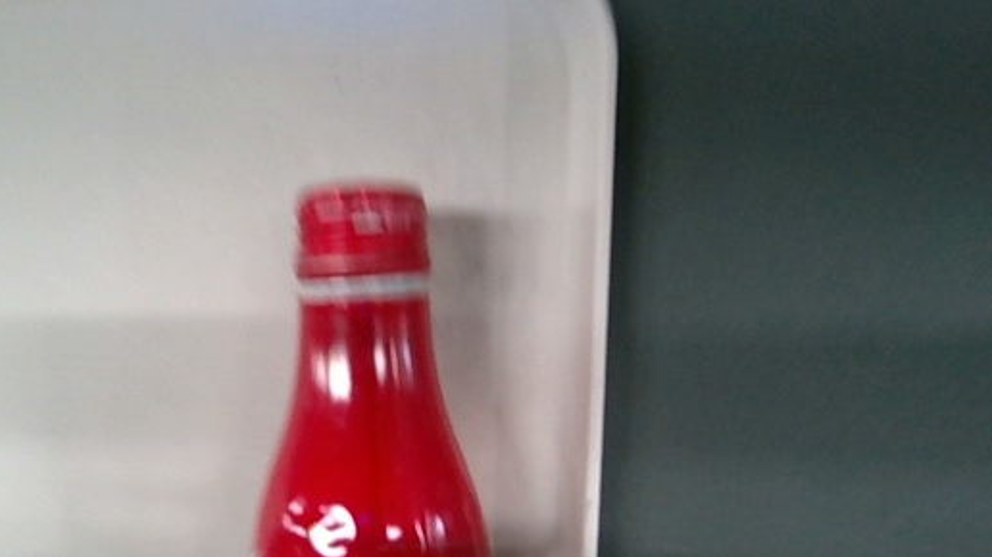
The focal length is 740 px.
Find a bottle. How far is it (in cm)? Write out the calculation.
Location: (373, 529)
Endpoints: (264, 500), (477, 500)
Apparent size = 477 - 264 = 213 px
Physical size: about 4.9 cm
Depth = focal length * physical size / apparent size = 740 * 4.9 / 213 = 17.0 cm
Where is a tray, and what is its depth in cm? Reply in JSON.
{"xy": [66, 181], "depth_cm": 21.2}
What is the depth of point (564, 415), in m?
0.19
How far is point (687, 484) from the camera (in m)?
0.19
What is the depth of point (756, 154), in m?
0.18
